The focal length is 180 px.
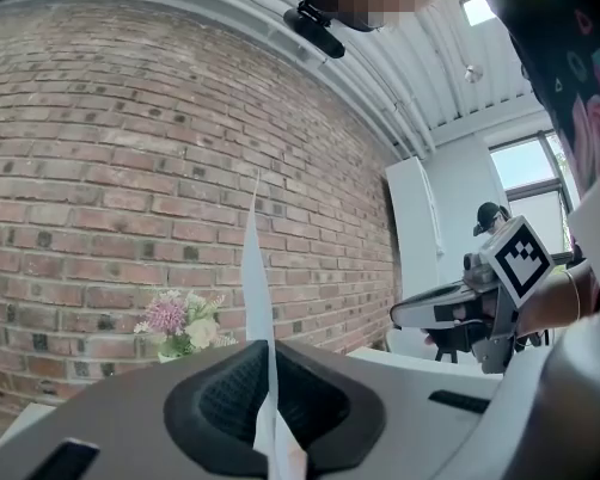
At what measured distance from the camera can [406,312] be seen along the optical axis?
201 mm

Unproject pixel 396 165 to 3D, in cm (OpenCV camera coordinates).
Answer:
(82.1, -63.0, 144.5)

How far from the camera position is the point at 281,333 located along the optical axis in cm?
56.0

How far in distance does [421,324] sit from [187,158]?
25.17 inches

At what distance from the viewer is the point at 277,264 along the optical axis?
0.604 metres

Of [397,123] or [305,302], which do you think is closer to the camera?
[305,302]

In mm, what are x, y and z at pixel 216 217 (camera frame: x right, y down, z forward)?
(-236, -67, 482)

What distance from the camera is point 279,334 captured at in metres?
0.553

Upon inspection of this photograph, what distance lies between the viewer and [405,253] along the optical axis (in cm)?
130.9

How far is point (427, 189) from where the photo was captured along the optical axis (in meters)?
1.271

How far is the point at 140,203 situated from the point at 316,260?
0.635 meters

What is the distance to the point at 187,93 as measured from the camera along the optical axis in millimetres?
475

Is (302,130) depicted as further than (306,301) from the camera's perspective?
Yes

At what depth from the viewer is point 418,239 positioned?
1256 millimetres

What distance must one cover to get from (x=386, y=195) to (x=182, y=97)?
1612 mm

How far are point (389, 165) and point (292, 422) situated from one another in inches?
90.19
